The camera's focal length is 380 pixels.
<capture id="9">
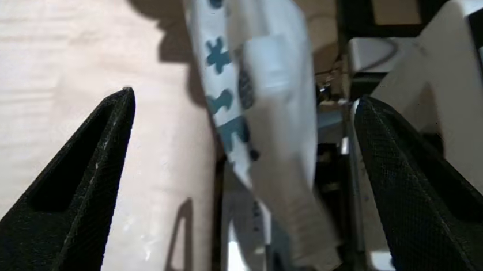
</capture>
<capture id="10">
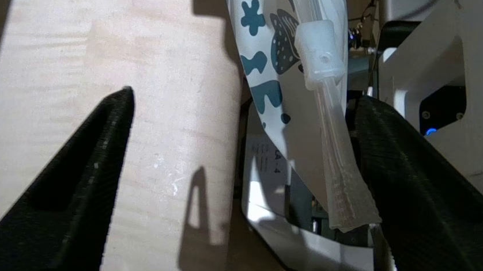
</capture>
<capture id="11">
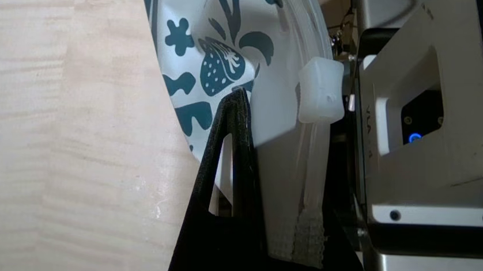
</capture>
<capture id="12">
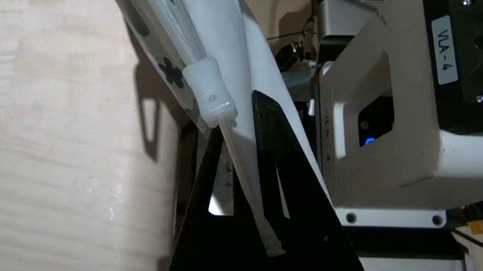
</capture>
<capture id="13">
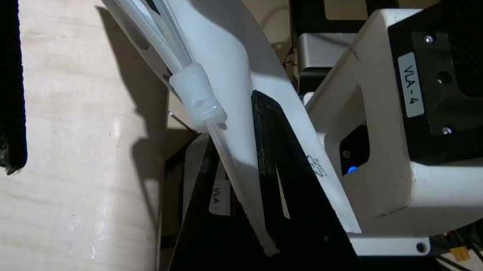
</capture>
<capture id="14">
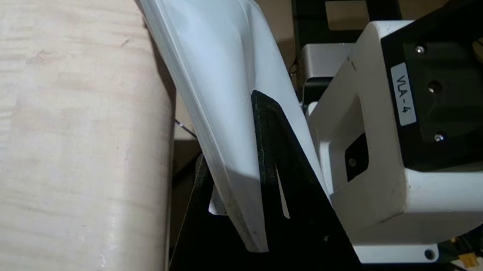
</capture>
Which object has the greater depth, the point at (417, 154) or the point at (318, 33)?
point at (318, 33)

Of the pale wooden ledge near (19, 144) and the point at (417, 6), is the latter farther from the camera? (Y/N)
Y

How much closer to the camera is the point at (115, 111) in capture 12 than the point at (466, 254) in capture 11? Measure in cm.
12.5

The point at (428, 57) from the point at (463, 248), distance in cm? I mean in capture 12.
29.7

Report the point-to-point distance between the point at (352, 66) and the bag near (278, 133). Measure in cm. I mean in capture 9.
38.0

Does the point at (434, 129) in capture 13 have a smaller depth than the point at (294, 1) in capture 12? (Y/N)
Y

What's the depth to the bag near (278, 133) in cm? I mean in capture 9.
12.5

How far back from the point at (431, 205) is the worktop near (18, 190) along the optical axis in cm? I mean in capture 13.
4.1

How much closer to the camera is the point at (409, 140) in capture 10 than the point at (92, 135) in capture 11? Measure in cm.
18.7

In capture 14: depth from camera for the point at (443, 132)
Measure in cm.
22.3

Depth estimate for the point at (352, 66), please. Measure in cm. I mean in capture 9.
47.3

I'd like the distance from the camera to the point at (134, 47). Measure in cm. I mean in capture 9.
31.1

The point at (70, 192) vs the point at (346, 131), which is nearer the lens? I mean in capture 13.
point at (70, 192)

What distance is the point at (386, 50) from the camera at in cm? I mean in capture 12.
27.8

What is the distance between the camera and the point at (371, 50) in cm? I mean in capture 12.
30.9

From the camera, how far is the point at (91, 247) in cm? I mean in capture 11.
27.3

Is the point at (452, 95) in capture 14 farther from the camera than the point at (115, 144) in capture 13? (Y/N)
N

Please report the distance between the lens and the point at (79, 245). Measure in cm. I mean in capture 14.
27.9

